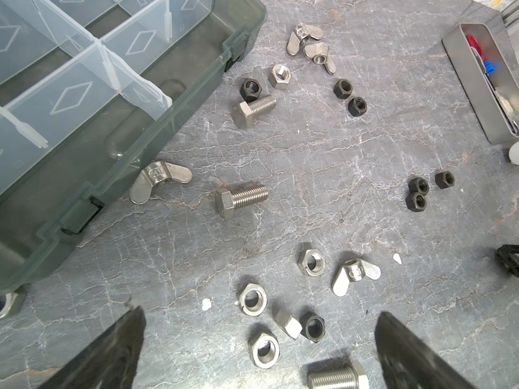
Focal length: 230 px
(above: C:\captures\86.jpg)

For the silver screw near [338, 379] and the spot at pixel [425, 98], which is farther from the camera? the spot at pixel [425, 98]
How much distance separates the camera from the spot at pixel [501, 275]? 32.1 centimeters
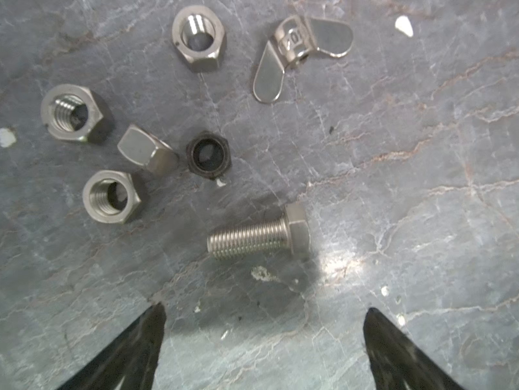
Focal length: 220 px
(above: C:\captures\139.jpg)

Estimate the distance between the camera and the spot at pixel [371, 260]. 12.9 centimeters
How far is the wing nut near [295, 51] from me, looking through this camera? 10.4 centimeters
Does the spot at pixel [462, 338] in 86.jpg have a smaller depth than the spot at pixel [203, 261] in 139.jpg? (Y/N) N
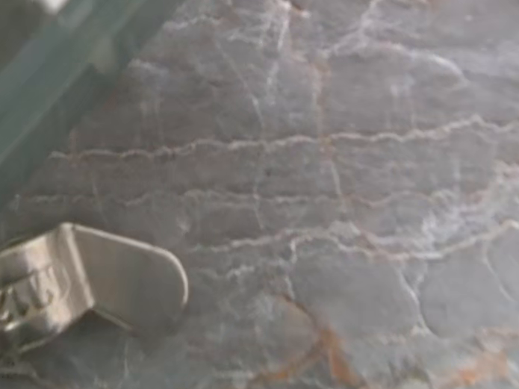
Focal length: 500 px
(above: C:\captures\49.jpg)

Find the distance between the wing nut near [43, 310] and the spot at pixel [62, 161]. 2.8 centimeters
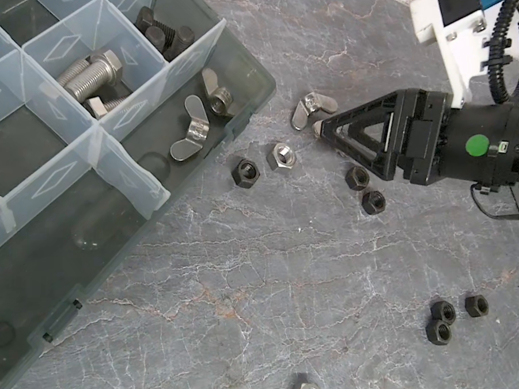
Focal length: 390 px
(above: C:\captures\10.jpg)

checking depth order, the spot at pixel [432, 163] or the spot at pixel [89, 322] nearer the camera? the spot at pixel [89, 322]
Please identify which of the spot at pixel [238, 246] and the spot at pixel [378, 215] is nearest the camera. the spot at pixel [238, 246]
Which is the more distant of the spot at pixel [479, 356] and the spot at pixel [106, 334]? the spot at pixel [479, 356]
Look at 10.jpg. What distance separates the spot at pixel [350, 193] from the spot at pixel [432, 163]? 9.9 centimeters
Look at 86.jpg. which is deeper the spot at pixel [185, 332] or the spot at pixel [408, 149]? the spot at pixel [408, 149]
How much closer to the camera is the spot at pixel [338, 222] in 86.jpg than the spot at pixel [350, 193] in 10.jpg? 14.6 centimeters
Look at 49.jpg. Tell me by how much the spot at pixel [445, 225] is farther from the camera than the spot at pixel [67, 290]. 2.4 centimeters
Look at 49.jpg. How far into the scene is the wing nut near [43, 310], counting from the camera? 8.3 centimeters
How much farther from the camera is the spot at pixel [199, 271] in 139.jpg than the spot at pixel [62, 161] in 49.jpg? 2.5 centimeters
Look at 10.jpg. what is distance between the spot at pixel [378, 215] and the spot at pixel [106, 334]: 29.0 centimeters
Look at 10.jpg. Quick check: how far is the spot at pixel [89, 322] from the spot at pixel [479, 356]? 39.0 centimeters
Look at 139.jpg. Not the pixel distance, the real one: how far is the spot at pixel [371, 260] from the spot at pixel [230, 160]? 9.8 centimeters
